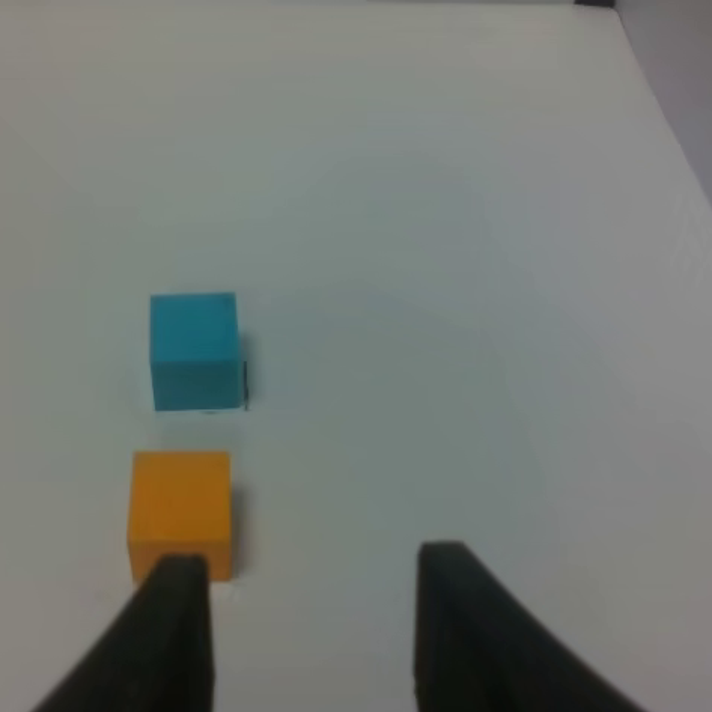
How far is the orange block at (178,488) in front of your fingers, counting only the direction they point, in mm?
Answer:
Approx. 216mm
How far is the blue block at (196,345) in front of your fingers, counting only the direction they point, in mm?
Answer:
Approx. 278mm
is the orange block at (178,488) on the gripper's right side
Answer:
No
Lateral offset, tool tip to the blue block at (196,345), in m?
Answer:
Left by 0.035m
